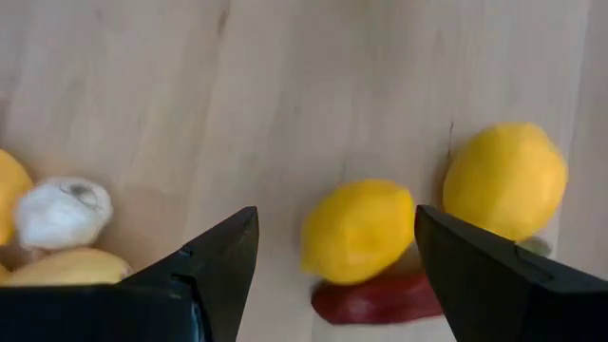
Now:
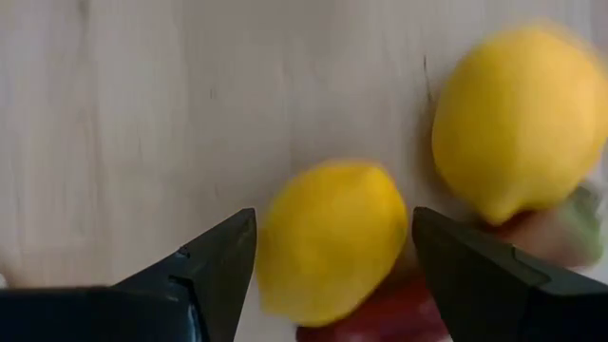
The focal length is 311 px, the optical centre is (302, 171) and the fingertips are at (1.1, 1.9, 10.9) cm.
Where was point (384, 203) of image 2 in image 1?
[403, 215]
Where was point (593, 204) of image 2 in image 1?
[545, 252]
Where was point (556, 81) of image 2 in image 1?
[532, 165]
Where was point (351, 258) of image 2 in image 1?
[372, 246]
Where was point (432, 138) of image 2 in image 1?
[444, 183]
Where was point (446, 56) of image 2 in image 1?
[470, 124]
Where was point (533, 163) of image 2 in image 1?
[506, 214]
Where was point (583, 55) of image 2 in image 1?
[553, 154]
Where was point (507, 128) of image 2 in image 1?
[495, 187]
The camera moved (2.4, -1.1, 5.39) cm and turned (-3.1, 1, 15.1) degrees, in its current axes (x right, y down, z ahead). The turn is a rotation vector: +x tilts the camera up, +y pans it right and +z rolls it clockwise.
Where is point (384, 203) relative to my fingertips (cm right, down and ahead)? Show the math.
Same point in image 1: (403, 215)
Lens distortion: small
With the camera's turn undone = (403, 215) rotated by (3.1, -1, -15.1) degrees = (402, 171)
Parallax in y = 171 - 203 = -32 px
Pixels from centre = 171 - 171 = 0 px
Depth = (focal length * move down - pixels from centre * move ahead) / parallax = (311 * (-1.1) - 0 * 5.39) / (-32) = (-342.1 - 0) / (-32) = -342.1 / (-32) = 10.7 cm
Right of the camera = (x - centre x) * depth / focal length = (384 - 302) * 10.7 / 311 = 2.8 cm
Down from the camera = (y - centre y) * depth / focal length = (203 - 171) * 10.7 / 311 = 1.1 cm
Offset = (right, down, depth) - fingertips = (2.8, 1.1, 10.7) - (1.1, 1.9, 10.9) = (1.7, -0.8, -0.2) cm
Between the fingers? yes
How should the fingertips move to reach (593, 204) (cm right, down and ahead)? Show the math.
Same point in image 1: (545, 252)
Lens distortion: small
With the camera's turn undone = (545, 252) rotated by (3.1, -1, -15.1) degrees = (545, 170)
Parallax in x = 545 - 593 = -48 px
Pixels from centre = 545 - 302 = 243 px
Depth = (focal length * move right - pixels from centre * move ahead) / parallax = (311 * 2.4 - 243 * 5.39) / (-48) = (746.4 - 1309.77) / (-48) = -563.37 / (-48) = 11.7 cm
Right of the camera: about 11.1 cm
Down from the camera: about 1.3 cm
Offset = (right, down, depth) - fingertips = (11.1, 1.3, 11.7) - (1.1, 1.9, 10.9) = (10.0, -0.6, 0.8) cm
Between the fingers? no
